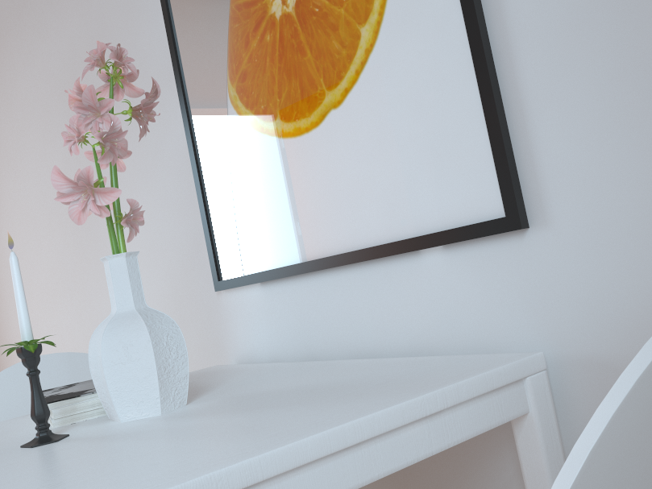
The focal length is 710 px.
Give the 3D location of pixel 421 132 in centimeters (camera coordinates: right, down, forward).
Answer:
(14, -17, 108)

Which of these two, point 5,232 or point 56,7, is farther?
point 5,232

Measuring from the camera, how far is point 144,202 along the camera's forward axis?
1816 millimetres

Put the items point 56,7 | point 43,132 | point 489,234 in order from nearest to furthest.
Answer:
point 489,234, point 56,7, point 43,132

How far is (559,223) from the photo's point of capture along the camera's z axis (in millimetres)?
944

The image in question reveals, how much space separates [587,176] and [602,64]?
0.13 meters

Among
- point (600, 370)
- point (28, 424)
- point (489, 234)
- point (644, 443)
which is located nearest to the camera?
point (644, 443)

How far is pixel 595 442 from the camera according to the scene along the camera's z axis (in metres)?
0.40

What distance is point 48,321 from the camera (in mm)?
2490

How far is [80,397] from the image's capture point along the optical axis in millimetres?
1090

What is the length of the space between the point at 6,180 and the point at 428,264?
6.89ft

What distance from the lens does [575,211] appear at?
93 centimetres

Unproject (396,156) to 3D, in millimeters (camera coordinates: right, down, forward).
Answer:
(109, -137, 1128)

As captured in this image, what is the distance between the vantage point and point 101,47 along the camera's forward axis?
3.49 feet

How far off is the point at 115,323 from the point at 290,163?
48 centimetres

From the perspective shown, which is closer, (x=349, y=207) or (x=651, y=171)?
(x=651, y=171)

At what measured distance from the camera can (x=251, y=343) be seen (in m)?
1.52

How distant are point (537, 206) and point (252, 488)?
0.54 meters

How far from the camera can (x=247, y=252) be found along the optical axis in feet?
4.82

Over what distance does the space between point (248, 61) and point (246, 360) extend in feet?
2.06

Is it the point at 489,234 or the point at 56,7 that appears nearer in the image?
the point at 489,234

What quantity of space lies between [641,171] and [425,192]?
319mm

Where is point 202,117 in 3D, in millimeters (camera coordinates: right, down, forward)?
(-268, -277, 1537)
